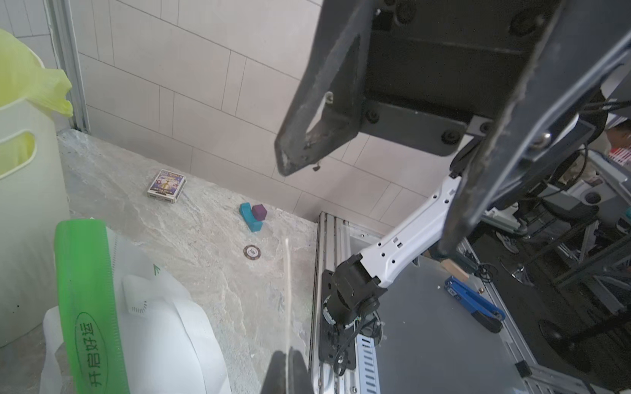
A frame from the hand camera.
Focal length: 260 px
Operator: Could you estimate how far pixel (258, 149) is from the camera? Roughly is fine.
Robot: ~68 cm.
